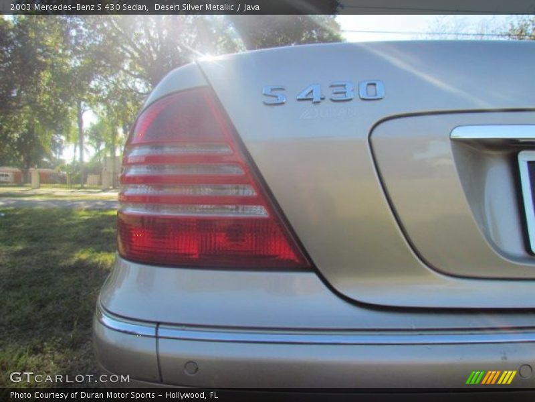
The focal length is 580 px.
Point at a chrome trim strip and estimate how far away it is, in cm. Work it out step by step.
Position in the image: (125, 325)
Opposite edges: (96, 316), (155, 333)
Size in the image = sqrt((155 - 96)^2 + (333 - 316)^2) = 61 px
True size: about 11.4 cm
Distance = focal length * true size / size in the image = 580 * 11.4 / 61 = 108.4 cm
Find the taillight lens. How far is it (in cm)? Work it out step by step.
Position in the image: (196, 192)
Opposite edges: (139, 116), (253, 267)
Size in the image = sqrt((253 - 139)^2 + (267 - 116)^2) = 189 px
True size: about 36.3 cm
Distance = focal length * true size / size in the image = 580 * 36.3 / 189 = 111.4 cm
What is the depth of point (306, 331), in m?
1.05
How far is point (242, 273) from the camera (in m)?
1.09
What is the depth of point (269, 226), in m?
1.10
